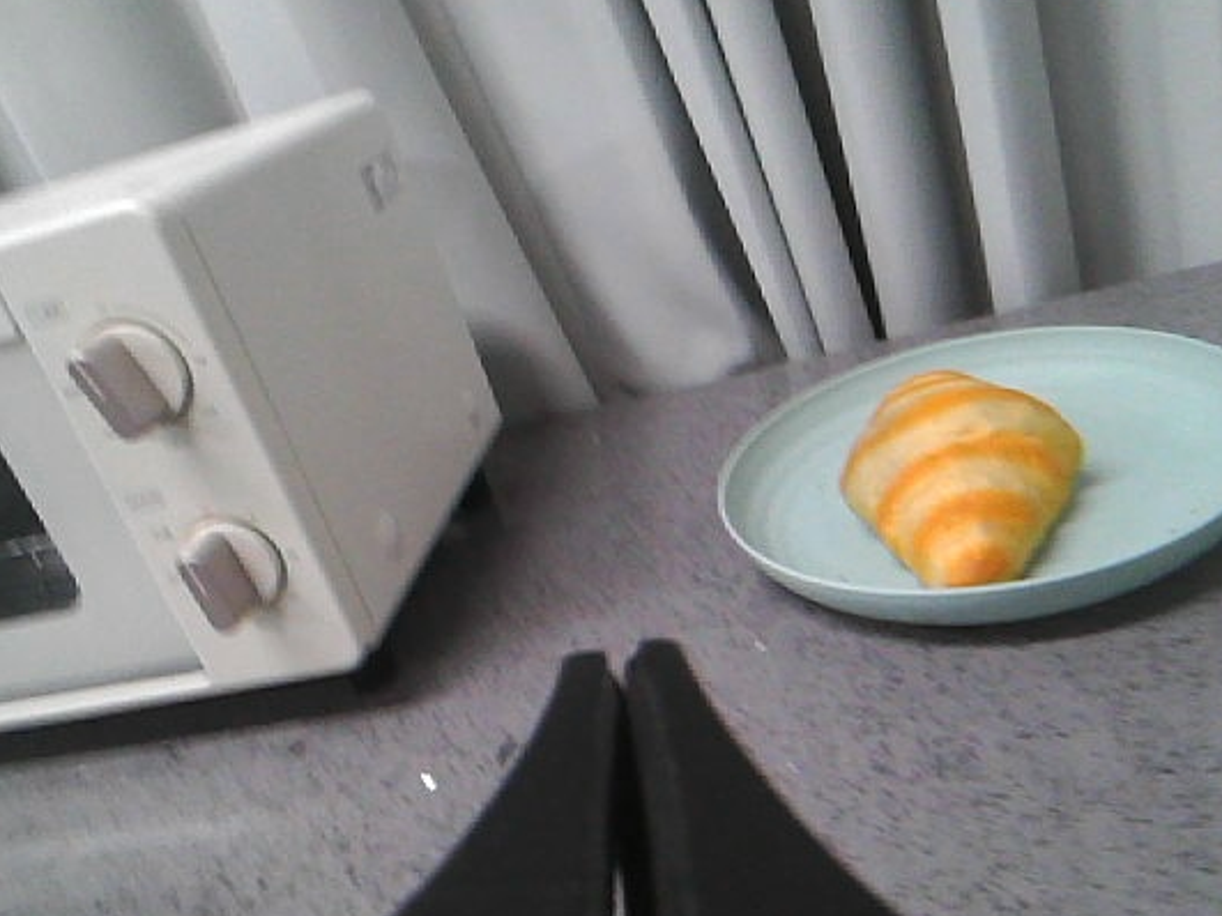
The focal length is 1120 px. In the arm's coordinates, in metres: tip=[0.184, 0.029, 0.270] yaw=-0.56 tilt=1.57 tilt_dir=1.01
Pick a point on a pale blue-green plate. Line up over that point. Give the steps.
Pale blue-green plate: pixel (1174, 392)
Spot straight below the gripper: below the picture
Error right in the picture: about 0.181 m
Error up in the picture: about 0.316 m
Picture right, in the arm's axes = (cos(yaw), sin(yaw)) = (cos(-0.56), sin(-0.56)) = (0.847, -0.531)
Picture up, in the arm's axes = (-sin(yaw), cos(yaw)) = (0.531, 0.847)
Move = error right * picture right + error up * picture up = 0.181 * (0.847, -0.531) + 0.316 * (0.531, 0.847) = (0.321, 0.172) m
New position = tip + move = (0.184, 0.029) + (0.321, 0.172) = (0.505, 0.201) m
Length of the move = sqrt(0.321^2 + 0.172^2) = 0.364 m
Lined up before moving (within 0.02 m)? 0.364 >= 0.02, so no
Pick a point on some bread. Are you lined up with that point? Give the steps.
Bread: pixel (960, 475)
Spot straight below the gripper: below the picture
Error right in the picture: about 0.082 m
Error up in the picture: about 0.249 m
Picture right, in the arm's axes = (cos(yaw), sin(yaw)) = (cos(-0.56), sin(-0.56)) = (0.847, -0.531)
Picture up, in the arm's axes = (-sin(yaw), cos(yaw)) = (0.531, 0.847)
Move = error right * picture right + error up * picture up = 0.082 * (0.847, -0.531) + 0.249 * (0.531, 0.847) = (0.202, 0.167) m
New position = tip + move = (0.184, 0.029) + (0.202, 0.167) = (0.386, 0.196) m
Length of the move = sqrt(0.202^2 + 0.167^2) = 0.262 m
Lined up (within 0.02 m)? 0.262 >= 0.02, so no
